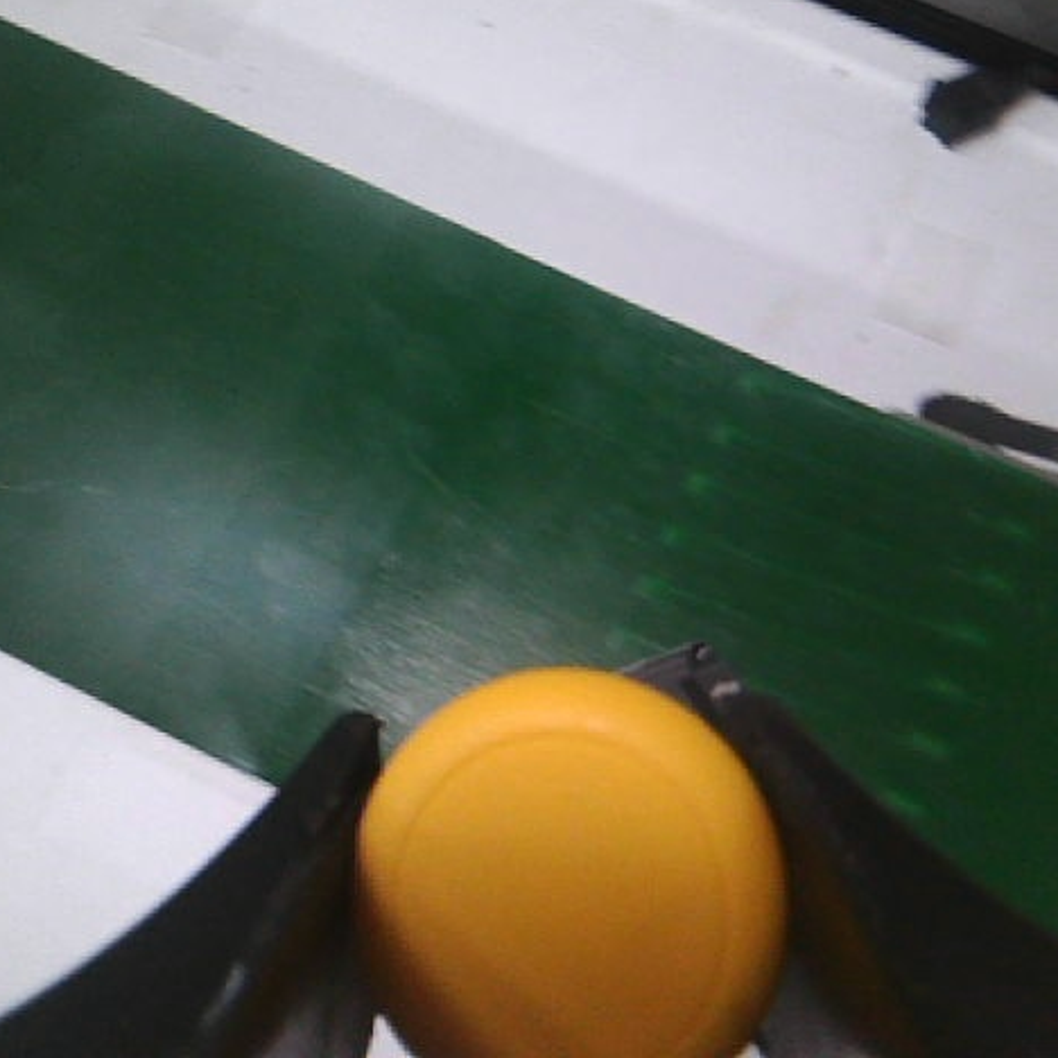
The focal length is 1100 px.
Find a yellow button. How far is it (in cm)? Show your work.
Location: (575, 889)
Opposite edges: (360, 863), (781, 863)
Span in the image = 781 - 360 = 421 px
Physical span ~ 3.5 cm
Distance = focal length * physical span / span in the image = 1100 * 3.5 / 421 = 9.1 cm
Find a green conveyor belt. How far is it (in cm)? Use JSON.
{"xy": [231, 437], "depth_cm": 27.8}
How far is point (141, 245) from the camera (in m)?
0.294
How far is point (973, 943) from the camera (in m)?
0.071
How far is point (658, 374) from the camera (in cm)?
28.4
